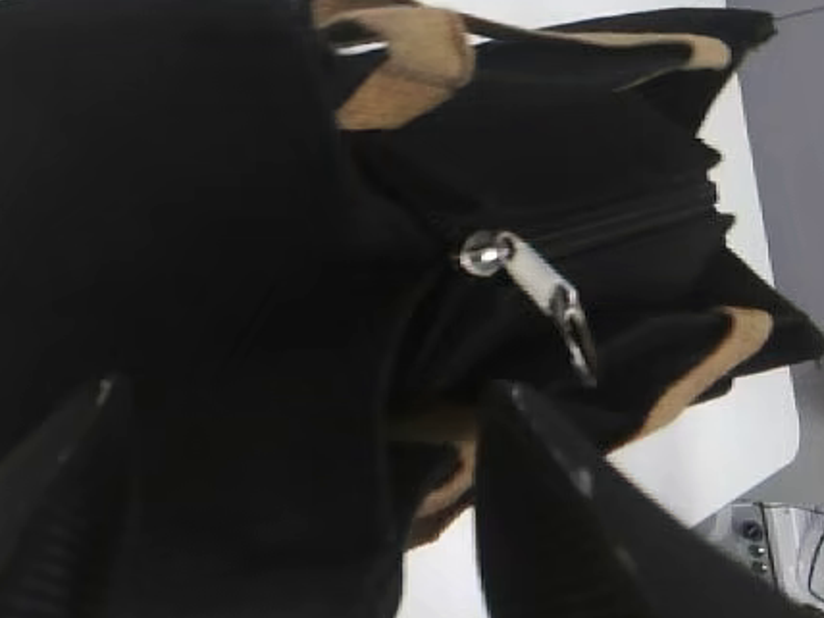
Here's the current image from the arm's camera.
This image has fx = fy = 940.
fingertip distance (the zipper at (615, 226)): 14.1 cm
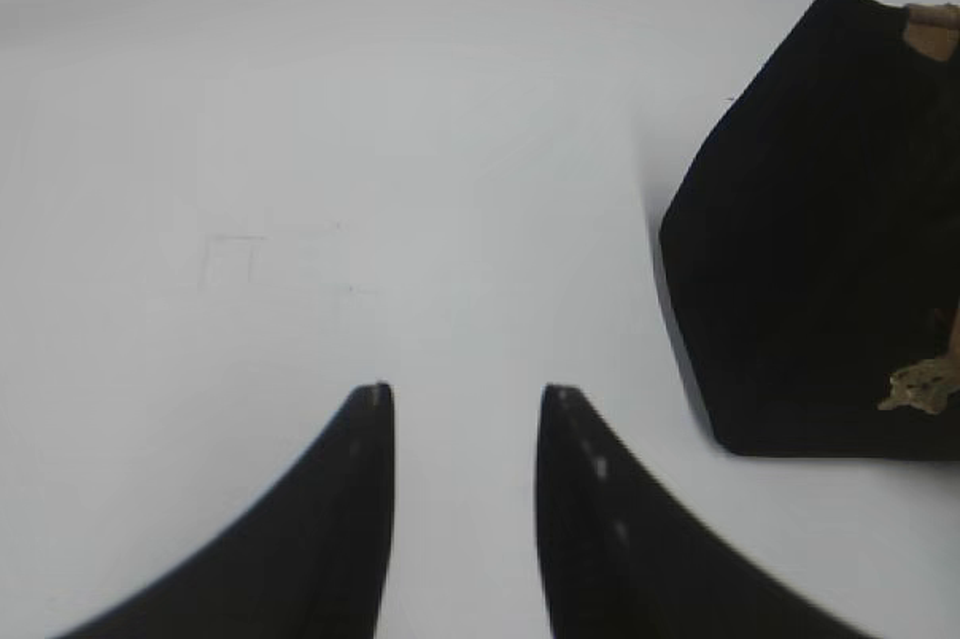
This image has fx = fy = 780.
fingertip distance (the black bag at (808, 224)): 27.0 cm
